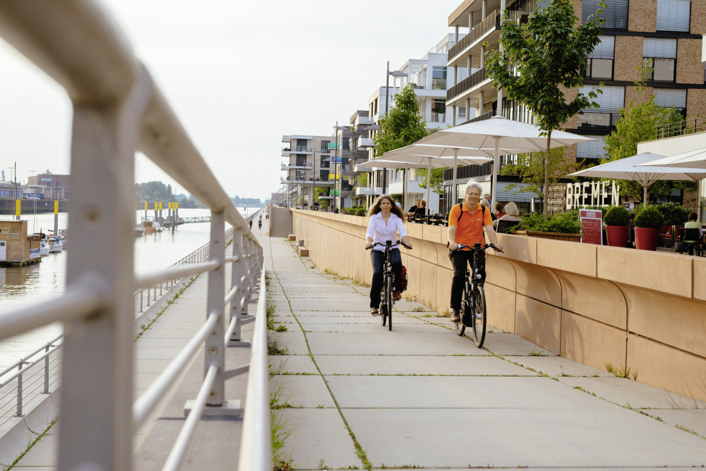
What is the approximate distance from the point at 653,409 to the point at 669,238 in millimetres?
16888

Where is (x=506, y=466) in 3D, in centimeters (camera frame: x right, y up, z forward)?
(75, -113, 340)

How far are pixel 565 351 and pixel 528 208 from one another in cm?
3751

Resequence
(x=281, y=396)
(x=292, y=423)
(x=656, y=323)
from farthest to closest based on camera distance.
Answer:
1. (x=656, y=323)
2. (x=281, y=396)
3. (x=292, y=423)

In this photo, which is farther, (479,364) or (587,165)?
(587,165)

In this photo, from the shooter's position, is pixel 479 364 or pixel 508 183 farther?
pixel 508 183

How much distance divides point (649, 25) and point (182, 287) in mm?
30409

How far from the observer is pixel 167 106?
45.9 inches

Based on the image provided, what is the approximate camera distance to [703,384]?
4.96 m

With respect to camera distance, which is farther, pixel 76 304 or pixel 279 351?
pixel 279 351

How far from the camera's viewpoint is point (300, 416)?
4.17m

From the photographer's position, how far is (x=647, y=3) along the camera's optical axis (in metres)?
40.9

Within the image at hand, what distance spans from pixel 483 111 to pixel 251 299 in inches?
1745

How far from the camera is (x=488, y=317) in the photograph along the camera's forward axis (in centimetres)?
955

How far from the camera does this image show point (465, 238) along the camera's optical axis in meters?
8.24

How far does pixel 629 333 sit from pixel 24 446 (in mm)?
14836

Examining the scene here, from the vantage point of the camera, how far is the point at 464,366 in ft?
20.8

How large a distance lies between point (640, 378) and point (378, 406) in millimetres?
2476

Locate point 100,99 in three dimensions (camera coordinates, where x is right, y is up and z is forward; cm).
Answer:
(-28, 15, 78)

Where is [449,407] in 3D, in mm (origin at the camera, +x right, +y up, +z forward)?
(645, -1146, 4645)

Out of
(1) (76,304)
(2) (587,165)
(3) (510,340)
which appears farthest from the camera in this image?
(2) (587,165)

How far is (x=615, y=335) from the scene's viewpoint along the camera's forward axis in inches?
242

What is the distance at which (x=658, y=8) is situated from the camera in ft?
134
